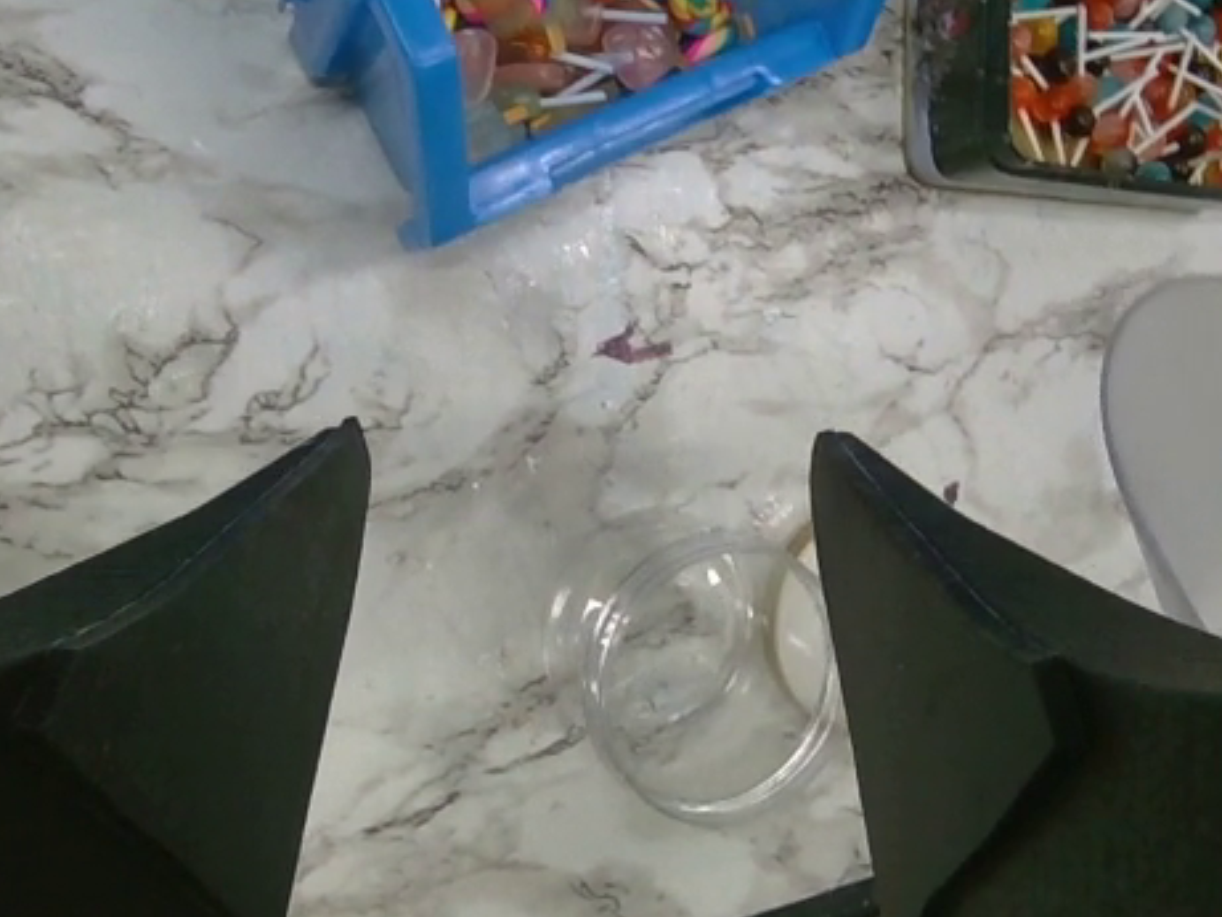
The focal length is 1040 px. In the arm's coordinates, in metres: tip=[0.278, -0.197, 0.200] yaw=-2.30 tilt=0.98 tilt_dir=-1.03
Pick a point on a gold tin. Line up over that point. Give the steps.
Gold tin: pixel (963, 139)
Where the gripper would land: (370, 408)
Offset right in the image ≈ 0.198 m
Offset up in the image ≈ 0.092 m
Image right, in the arm's axes = (cos(yaw), sin(yaw)) = (cos(-2.30), sin(-2.30)) = (-0.666, -0.746)
Image up, in the arm's axes = (-sin(yaw), cos(yaw)) = (0.746, -0.666)
Move = offset right · image right + offset up · image up = 0.198 · (-0.666, -0.746) + 0.092 · (0.746, -0.666) = (-0.063, -0.209) m
New position = tip + move = (0.278, -0.197) + (-0.063, -0.209) = (0.215, -0.406) m
Length of the move = √((-0.063)² + (-0.209)²) = 0.218 m
Lined up to begin with (within 0.02 m)? 0.218 ≥ 0.02, so no
